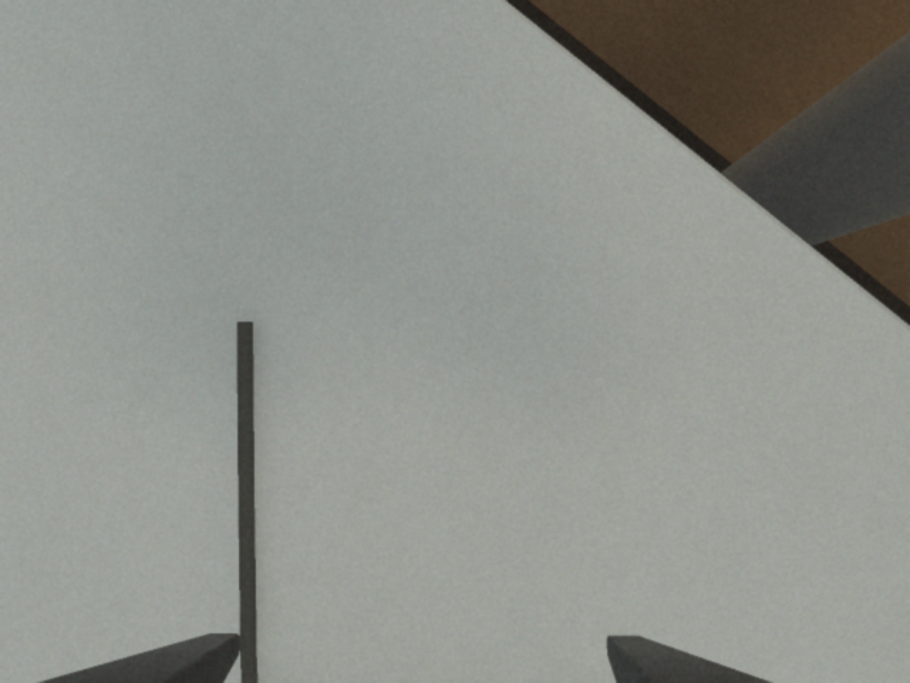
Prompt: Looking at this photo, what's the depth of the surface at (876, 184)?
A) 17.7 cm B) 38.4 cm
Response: B)

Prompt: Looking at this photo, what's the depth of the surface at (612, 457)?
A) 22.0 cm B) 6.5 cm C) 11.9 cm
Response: A)

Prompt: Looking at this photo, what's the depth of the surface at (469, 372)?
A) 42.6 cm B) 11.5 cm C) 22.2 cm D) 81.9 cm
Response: C)

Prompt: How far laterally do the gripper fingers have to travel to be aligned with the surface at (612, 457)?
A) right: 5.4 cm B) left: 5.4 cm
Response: A)

